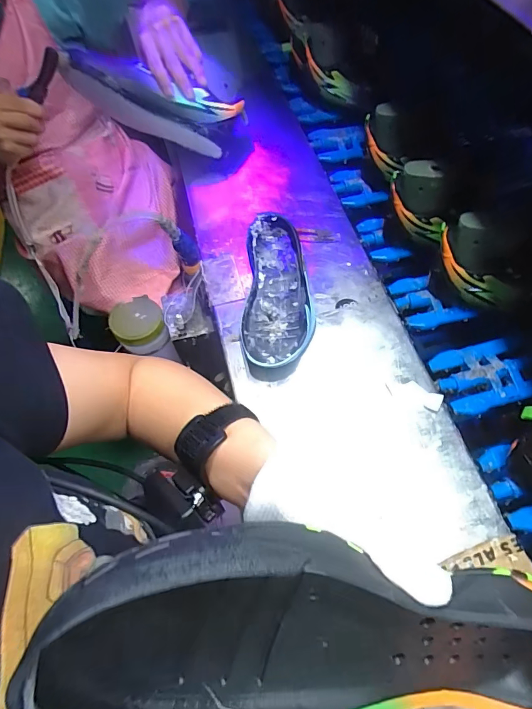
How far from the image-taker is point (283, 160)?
2.339ft

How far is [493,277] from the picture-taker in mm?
504

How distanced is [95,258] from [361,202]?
50.1 centimetres

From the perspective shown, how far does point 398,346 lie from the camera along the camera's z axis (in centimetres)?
50.1

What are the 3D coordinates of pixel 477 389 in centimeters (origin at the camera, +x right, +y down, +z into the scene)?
(28.3, 4.7, 50.4)

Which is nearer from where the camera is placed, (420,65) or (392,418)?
(392,418)

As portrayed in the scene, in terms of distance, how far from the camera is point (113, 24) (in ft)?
2.368

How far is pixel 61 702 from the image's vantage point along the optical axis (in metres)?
0.139

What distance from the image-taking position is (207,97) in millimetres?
632

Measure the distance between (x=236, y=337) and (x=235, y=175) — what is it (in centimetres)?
33.0

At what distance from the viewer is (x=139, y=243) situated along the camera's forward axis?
0.839m

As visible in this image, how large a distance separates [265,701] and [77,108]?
2.890 feet

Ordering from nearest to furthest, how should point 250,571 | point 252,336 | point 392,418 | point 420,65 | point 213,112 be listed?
point 250,571, point 392,418, point 252,336, point 213,112, point 420,65

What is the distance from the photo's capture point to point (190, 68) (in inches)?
24.27

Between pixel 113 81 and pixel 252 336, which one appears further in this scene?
pixel 113 81

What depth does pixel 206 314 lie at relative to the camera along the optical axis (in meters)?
0.615

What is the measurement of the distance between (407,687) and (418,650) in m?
0.027

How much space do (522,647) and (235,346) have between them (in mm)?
403

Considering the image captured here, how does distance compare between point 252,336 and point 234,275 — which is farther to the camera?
point 234,275

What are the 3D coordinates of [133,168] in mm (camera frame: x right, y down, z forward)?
(-256, -367, 824)

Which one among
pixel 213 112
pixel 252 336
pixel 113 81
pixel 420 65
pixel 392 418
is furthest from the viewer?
pixel 420 65

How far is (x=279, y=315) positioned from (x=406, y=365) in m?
0.176

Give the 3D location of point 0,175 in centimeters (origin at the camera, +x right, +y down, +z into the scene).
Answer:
(-47.8, -32.7, 78.8)
